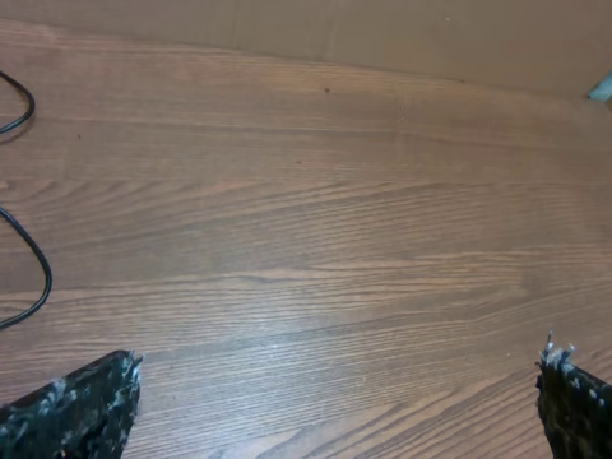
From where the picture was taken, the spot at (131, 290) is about 409 millimetres away.
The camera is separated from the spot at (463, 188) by 623 millimetres.
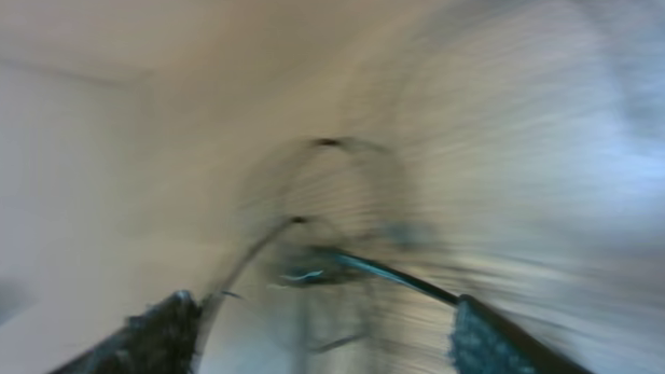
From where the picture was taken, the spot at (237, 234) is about 447 millimetres away.
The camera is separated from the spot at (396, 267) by 280 millimetres.
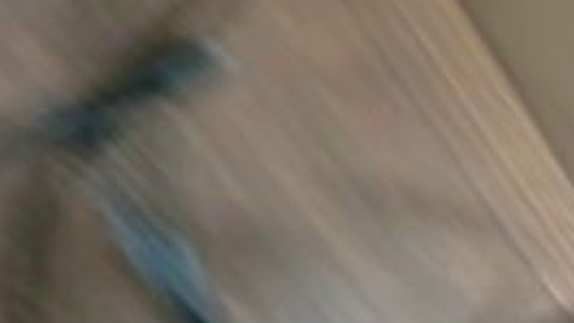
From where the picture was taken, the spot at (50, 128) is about 225 millimetres away.
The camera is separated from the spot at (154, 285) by 223 millimetres.
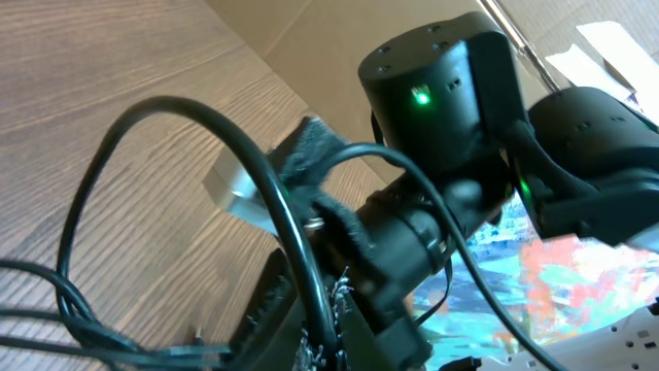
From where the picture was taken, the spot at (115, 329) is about 319 millimetres away.
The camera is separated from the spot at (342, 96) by 821 millimetres.
